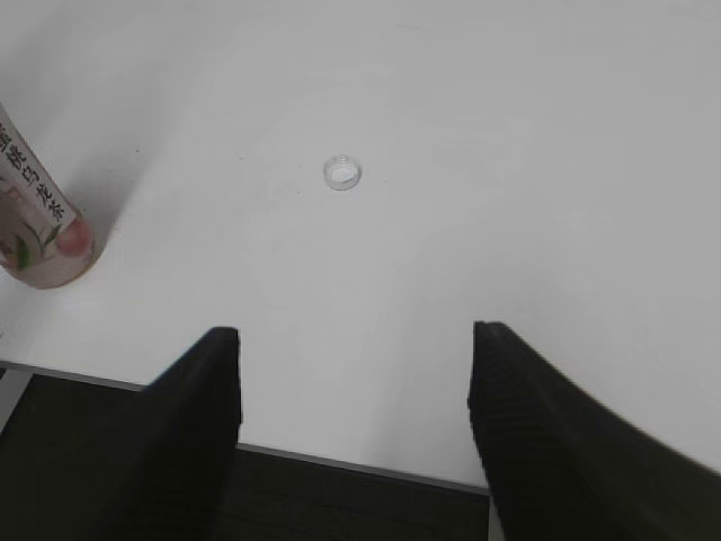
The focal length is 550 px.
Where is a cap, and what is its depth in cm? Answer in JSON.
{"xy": [341, 171], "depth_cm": 47.0}
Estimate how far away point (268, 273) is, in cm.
41.6
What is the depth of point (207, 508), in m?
0.097
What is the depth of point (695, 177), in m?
0.453
